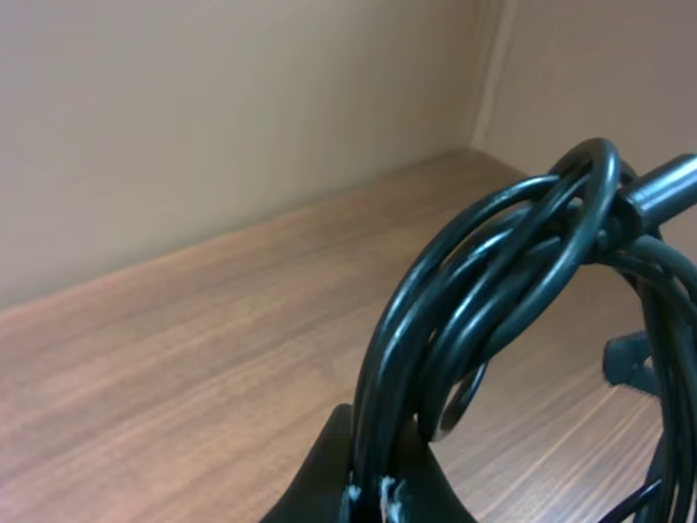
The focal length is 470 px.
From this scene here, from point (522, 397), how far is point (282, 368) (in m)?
0.269

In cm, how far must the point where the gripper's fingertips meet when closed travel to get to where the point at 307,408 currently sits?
41.9

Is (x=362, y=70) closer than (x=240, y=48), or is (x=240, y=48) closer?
(x=240, y=48)

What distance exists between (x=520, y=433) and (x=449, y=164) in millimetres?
584

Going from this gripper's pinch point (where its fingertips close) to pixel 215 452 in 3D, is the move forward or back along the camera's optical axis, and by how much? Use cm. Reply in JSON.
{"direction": "forward", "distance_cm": 35.8}

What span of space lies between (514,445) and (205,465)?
303 millimetres

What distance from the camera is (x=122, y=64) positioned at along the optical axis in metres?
0.529

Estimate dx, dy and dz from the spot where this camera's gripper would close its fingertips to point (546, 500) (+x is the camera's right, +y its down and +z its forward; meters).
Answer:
(0.181, 0.189, 0.331)

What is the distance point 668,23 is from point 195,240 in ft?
2.442

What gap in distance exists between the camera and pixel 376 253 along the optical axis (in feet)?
2.290

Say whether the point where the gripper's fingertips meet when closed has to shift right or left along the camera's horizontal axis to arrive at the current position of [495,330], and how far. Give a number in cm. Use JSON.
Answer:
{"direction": "right", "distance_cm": 2.1}

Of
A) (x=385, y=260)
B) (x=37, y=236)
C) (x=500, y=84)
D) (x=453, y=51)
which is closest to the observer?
(x=37, y=236)

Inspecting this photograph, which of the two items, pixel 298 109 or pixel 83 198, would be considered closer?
pixel 83 198

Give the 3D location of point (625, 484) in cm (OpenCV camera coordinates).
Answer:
(26.9, 21.7, 43.8)

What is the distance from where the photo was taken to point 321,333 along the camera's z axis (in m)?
0.575

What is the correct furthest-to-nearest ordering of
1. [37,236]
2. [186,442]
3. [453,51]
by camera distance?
[453,51]
[37,236]
[186,442]

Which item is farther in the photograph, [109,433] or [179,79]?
[179,79]

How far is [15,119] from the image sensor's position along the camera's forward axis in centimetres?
49.8

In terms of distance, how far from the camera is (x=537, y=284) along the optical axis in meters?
0.077

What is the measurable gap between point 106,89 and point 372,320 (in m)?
0.402

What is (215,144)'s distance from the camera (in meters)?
0.646

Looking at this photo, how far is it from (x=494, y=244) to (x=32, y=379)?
1.872 feet

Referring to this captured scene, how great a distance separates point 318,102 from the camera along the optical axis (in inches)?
27.90

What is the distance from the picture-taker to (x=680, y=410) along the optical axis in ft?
0.374

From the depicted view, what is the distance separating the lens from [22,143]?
51.2 cm

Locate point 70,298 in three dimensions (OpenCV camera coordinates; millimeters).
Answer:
(-344, 46, 601)

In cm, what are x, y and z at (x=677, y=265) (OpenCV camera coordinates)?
(7.2, 0.1, 9.8)
